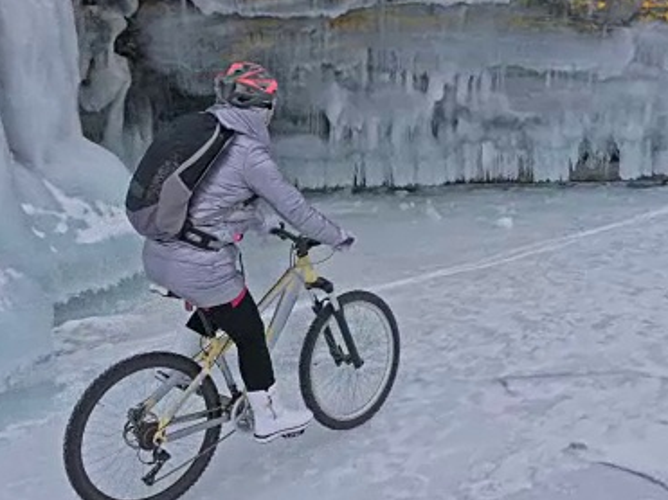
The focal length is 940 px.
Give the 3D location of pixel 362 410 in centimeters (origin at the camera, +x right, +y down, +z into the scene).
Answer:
(14, 79, 461)

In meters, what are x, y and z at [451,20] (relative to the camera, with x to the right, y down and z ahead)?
(1.20, -2.36, 9.62)

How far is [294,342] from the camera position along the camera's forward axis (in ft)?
19.1

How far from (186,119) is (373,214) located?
19.6ft

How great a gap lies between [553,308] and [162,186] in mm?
3428

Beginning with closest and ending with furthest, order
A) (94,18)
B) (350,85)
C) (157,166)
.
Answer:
(157,166), (94,18), (350,85)

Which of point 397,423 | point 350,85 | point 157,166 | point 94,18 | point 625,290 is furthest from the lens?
point 350,85

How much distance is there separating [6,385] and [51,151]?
2.52m

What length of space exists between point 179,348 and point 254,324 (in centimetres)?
46

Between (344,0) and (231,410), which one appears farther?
(344,0)

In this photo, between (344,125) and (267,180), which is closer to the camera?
(267,180)

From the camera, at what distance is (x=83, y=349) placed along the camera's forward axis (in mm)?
5953

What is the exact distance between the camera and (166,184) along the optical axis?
3.64m

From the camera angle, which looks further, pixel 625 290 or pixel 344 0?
pixel 344 0

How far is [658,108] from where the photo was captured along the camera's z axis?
1043 cm

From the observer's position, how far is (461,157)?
10959 mm

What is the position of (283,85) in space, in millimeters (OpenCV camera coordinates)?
(-544, -1792, 10282)

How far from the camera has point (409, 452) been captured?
14.2 feet

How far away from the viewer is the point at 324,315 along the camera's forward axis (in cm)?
434

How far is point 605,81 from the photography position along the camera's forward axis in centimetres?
1022

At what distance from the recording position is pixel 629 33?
969 cm

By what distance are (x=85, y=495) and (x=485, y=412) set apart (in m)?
1.99

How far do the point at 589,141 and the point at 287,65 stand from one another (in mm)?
3645
